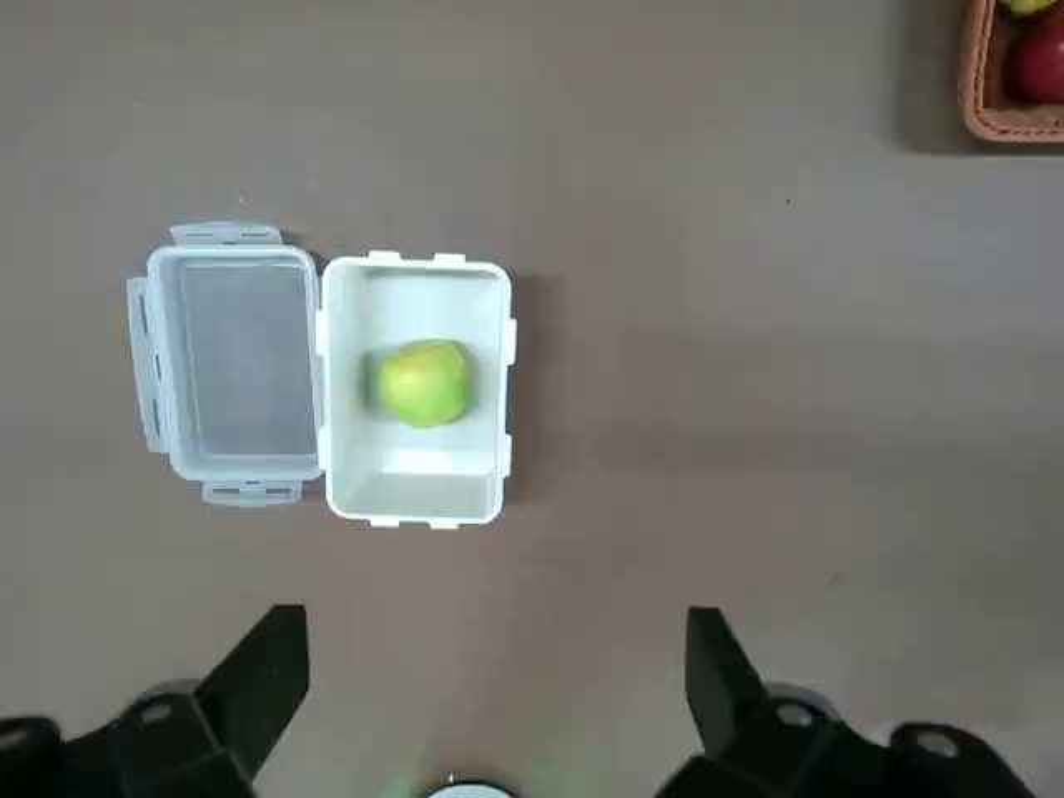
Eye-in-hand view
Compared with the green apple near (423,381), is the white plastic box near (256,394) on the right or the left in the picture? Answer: left
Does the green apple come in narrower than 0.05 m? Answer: No
